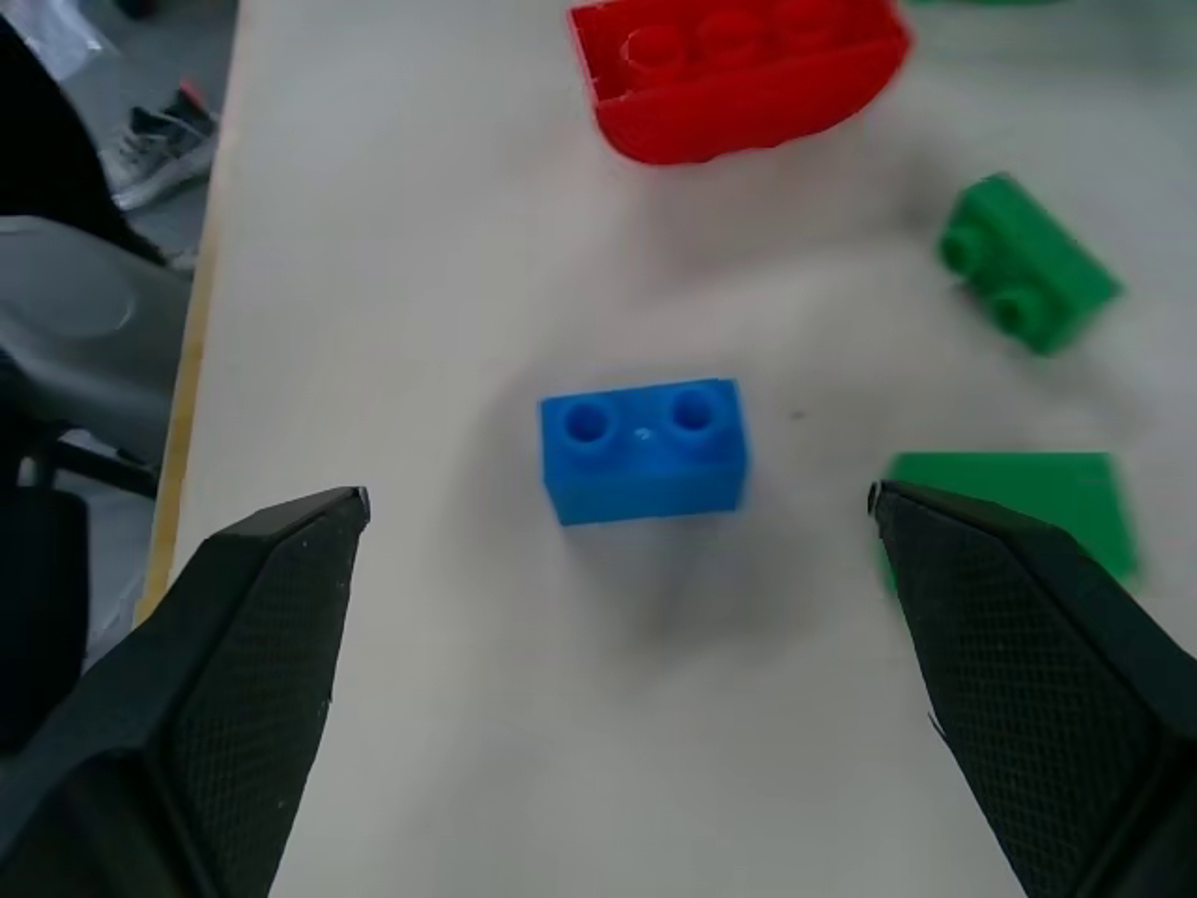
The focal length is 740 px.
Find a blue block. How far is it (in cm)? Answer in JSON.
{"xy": [644, 451], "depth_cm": 11.2}
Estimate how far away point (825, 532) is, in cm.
12.4
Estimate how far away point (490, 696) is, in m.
0.12
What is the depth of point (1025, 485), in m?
0.11
